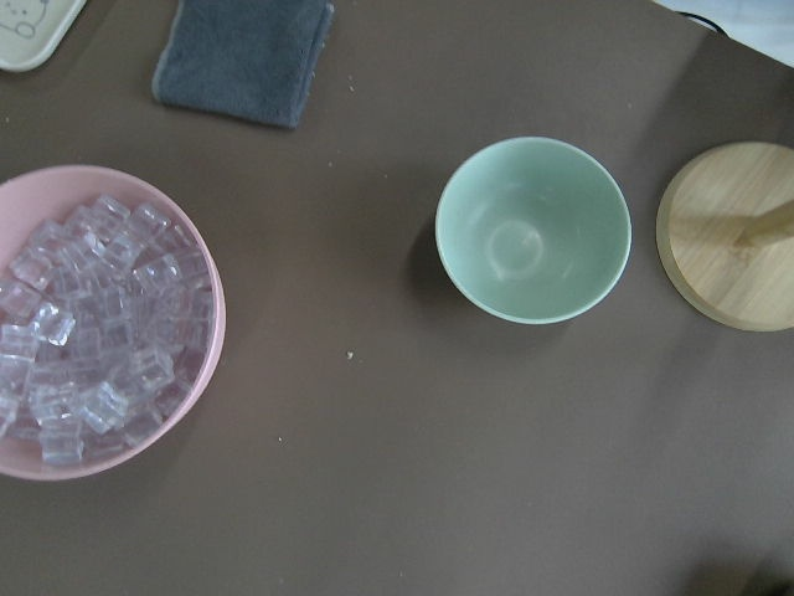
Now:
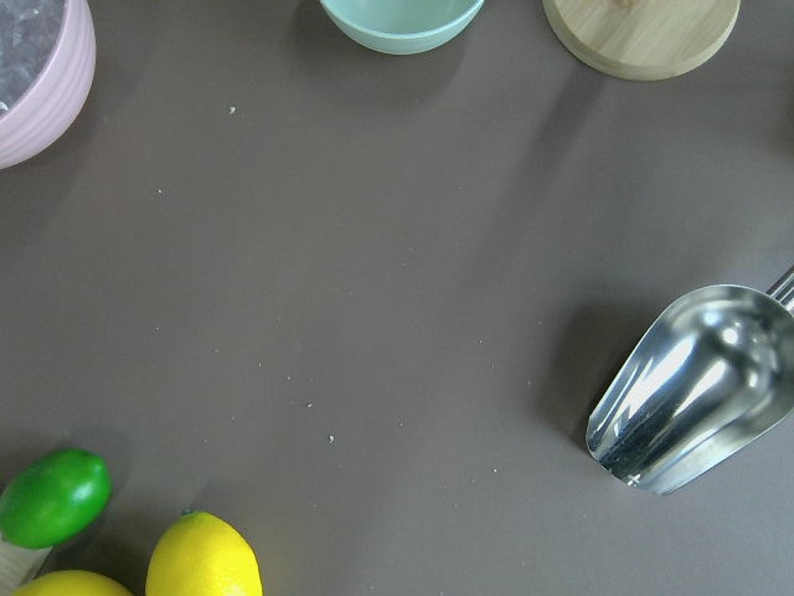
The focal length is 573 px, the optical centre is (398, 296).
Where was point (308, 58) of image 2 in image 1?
[424, 302]
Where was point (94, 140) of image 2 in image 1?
[214, 385]
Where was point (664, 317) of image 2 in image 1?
out of view
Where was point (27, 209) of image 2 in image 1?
[150, 456]
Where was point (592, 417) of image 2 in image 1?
out of view
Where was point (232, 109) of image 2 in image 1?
[350, 355]
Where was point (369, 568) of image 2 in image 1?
out of view
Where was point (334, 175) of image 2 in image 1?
[453, 427]
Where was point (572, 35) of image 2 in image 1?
[690, 288]
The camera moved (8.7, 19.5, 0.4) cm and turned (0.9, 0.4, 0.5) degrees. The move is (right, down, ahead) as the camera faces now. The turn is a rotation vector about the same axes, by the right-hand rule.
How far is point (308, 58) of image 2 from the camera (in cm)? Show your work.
In image 1: (424, 302)
Lens distortion: small
Corrected for the turn = (424, 302) rotated by (-0.9, -0.4, -0.5) degrees = (420, 311)
Disparity in y = 311 - 58 = 253 px
Pixels from centre = 311 - 296 = 15 px
Depth = (focal length * move down - pixels from centre * move ahead) / disparity = (573 * 19.5 - 15 * 0.4) / 253 = (11173.5 - 6) / 253 = 11167.5 / 253 = 44.1 cm
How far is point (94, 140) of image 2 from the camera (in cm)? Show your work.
In image 1: (214, 385)
Lens distortion: small
Corrected for the turn = (214, 385) rotated by (-0.9, -0.4, -0.5) degrees = (210, 396)
Disparity in y = 396 - 140 = 256 px
Pixels from centre = 396 - 296 = 100 px
Depth = (focal length * move down - pixels from centre * move ahead) / disparity = (573 * 19.5 - 100 * 0.4) / 256 = (11173.5 - 40) / 256 = 11133.5 / 256 = 43.5 cm
